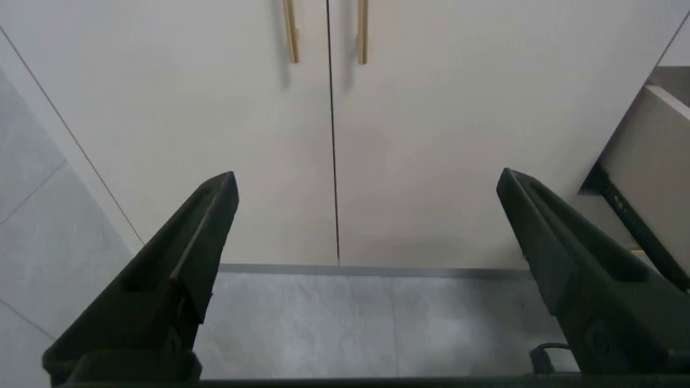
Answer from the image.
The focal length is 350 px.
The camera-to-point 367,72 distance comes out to 43.7cm.
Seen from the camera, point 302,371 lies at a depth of 69.5cm.
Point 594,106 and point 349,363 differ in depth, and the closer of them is point 594,106.
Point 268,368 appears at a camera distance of 69.7cm.
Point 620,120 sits 46.5cm from the camera.
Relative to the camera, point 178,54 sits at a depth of 43.5cm.
